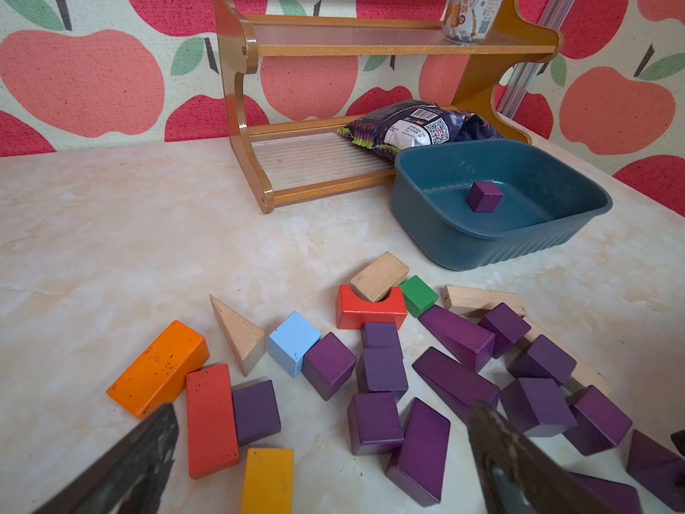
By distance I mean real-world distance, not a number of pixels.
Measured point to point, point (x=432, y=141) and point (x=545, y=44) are 23.9 cm apart.
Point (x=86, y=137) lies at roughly 40.3 cm from the camera.
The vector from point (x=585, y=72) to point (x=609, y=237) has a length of 38.7 cm.
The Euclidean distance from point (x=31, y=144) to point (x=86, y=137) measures 6.8 cm.
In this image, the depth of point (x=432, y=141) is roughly 40.3 cm.
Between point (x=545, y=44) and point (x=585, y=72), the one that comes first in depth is point (x=545, y=44).
